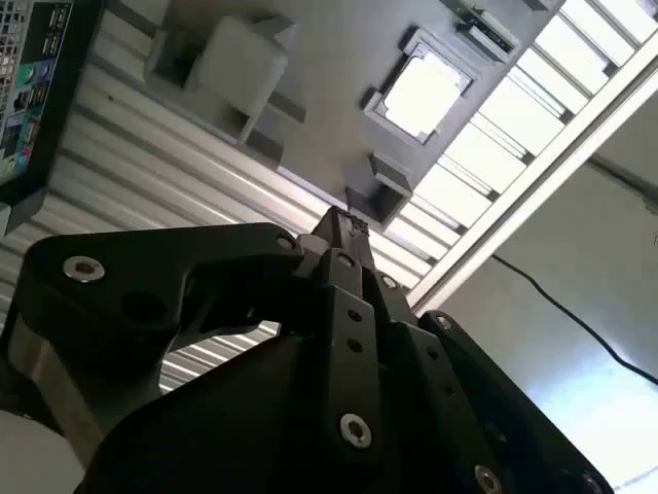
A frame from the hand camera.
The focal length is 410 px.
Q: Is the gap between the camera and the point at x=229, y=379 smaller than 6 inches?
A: yep
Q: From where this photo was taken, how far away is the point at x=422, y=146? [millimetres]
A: 304 millimetres
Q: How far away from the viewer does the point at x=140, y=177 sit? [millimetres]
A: 331 millimetres
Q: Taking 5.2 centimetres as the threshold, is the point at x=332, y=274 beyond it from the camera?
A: yep
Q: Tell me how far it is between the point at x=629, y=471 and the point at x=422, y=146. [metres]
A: 2.562 metres
